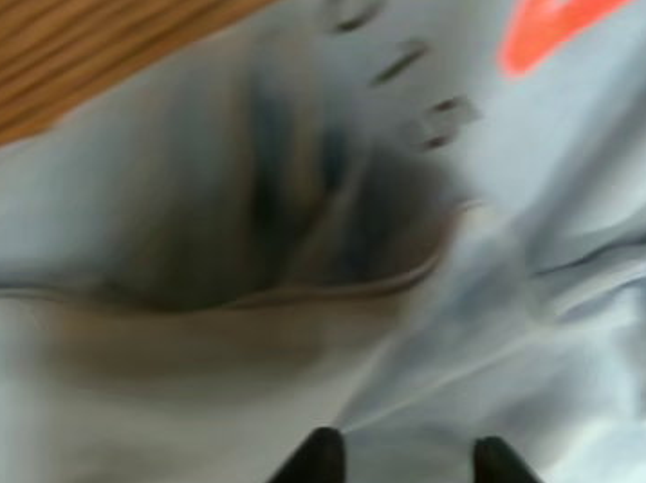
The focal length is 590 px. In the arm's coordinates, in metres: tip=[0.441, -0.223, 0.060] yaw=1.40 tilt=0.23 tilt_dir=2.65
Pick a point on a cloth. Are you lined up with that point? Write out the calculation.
Cloth: pixel (544, 199)
Spot straight below the gripper: (392, 345)
Gap right in the image ≈ 0.036 m
Gap up in the image ≈ 0.035 m
Image right, in the arm's axes = (cos(yaw), sin(yaw)) = (cos(1.40), sin(1.40)) = (0.170, 0.985)
Image up, in the arm's axes = (-sin(yaw), cos(yaw)) = (-0.985, 0.170)
Move = gap right * image right + gap up * image up = 0.036 * (0.170, 0.985) + 0.035 * (-0.985, 0.170) = (-0.028, 0.041) m
New position = tip + move = (0.441, -0.223) + (-0.028, 0.041) = (0.413, -0.182) m
Distance to move = sqrt((-0.028)^2 + 0.041^2) = 0.050 m
Lined up (within 0.02 m)? 0.050 >= 0.02, so no
